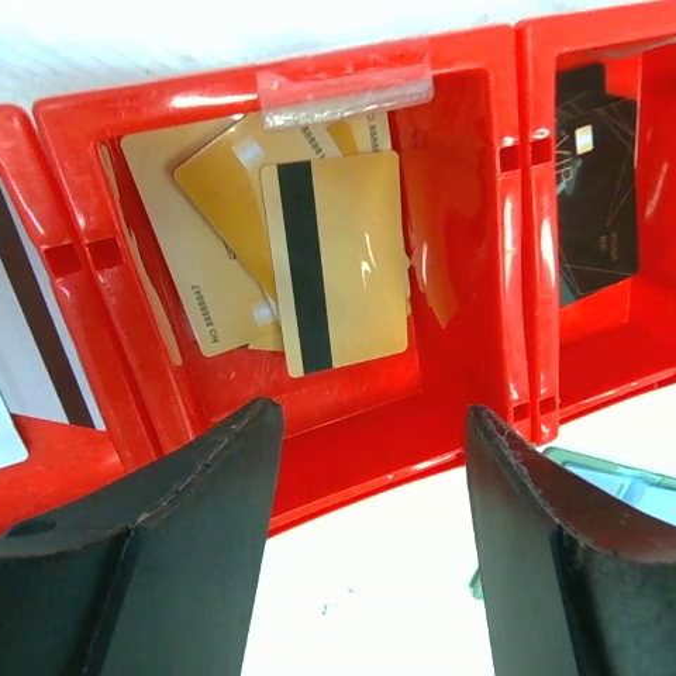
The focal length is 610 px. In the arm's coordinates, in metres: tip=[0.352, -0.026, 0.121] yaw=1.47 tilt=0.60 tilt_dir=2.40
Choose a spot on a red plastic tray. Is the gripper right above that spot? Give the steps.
Red plastic tray: pixel (375, 411)
Going straight down, the gripper lands at: (279, 289)
Gap right in the picture ≈ 0.041 m
Gap up in the picture ≈ -0.065 m
Picture right, in the arm's axes = (cos(yaw), sin(yaw)) = (cos(1.47), sin(1.47)) = (0.101, 0.995)
Picture up, in the arm's axes = (-sin(yaw), cos(yaw)) = (-0.995, 0.101)
Move = gap right × picture right + gap up × picture up = 0.041 × (0.101, 0.995) + (-0.065) × (-0.995, 0.101) = (0.069, 0.034) m
Target = tip + move = (0.352, -0.026) + (0.069, 0.034) = (0.421, 0.008) m
Distance to move = √(0.069² + 0.034²) = 0.077 m
Lined up (within 0.02 m)? 0.077 ≥ 0.02, so no
